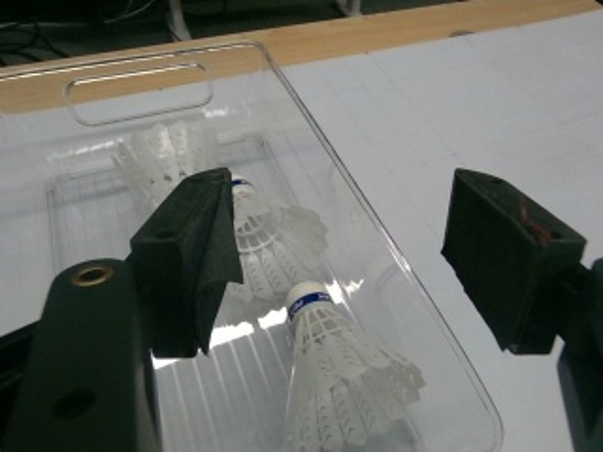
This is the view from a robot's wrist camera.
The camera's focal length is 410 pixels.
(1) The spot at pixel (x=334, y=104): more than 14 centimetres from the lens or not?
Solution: yes
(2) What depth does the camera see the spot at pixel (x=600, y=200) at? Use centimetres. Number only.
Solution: 30.3
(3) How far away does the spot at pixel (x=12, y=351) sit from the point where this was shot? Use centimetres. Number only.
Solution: 6.9
